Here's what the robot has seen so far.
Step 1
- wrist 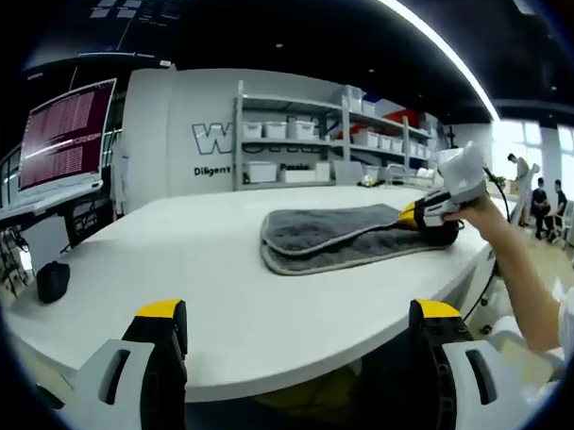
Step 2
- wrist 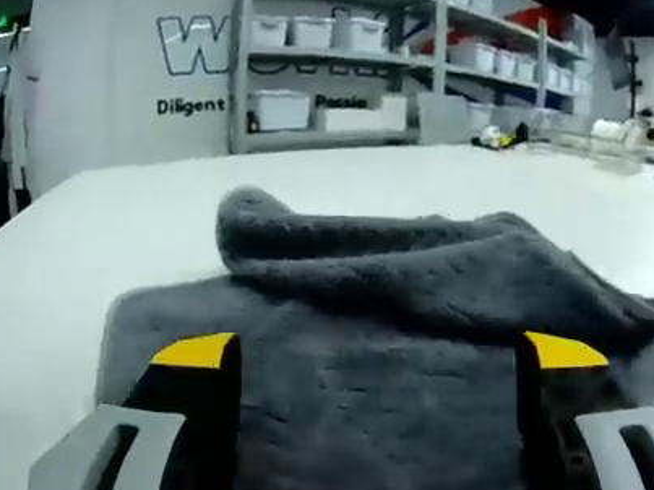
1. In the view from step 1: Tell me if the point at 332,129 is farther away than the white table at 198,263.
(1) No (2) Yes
2
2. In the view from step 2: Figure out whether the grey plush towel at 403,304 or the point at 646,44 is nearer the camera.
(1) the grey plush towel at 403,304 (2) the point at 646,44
1
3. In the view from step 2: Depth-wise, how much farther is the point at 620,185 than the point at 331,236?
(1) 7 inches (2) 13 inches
2
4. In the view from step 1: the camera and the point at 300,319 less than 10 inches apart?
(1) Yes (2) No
1
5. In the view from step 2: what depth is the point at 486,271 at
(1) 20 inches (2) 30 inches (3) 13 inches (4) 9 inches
4
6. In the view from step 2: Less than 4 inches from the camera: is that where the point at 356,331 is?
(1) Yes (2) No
2
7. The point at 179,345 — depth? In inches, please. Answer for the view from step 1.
3 inches
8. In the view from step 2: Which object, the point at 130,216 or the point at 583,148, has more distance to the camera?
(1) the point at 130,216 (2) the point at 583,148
2
